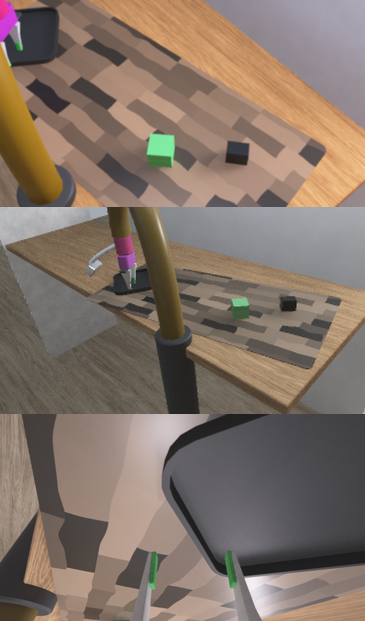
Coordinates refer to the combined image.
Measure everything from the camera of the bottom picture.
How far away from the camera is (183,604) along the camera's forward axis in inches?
10.86

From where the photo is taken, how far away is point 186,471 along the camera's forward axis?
9.5cm

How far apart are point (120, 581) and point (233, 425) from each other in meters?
0.208

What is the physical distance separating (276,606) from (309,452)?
24.7 centimetres

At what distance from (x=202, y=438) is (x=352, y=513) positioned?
0.345ft

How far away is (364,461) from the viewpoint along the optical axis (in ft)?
0.284

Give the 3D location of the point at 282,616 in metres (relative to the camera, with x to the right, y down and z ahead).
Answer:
(0.165, 0.163, 0.311)

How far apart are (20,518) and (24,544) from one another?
4.999ft

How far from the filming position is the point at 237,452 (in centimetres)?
8.6

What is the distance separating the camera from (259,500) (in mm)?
108

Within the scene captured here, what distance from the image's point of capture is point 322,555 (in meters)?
0.150

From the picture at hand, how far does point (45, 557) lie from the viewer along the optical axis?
0.607 feet

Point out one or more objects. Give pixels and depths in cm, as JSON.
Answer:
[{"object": "tray", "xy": [272, 491], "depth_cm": 10.2}]

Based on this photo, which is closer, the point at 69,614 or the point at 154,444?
the point at 154,444

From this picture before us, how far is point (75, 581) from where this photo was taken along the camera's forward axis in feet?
0.745

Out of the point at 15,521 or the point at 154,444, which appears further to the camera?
the point at 15,521

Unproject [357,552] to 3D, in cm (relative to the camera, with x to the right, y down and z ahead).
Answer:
(13.3, 2.7, 14.3)

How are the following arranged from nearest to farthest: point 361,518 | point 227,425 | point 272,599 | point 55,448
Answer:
point 227,425 → point 55,448 → point 361,518 → point 272,599
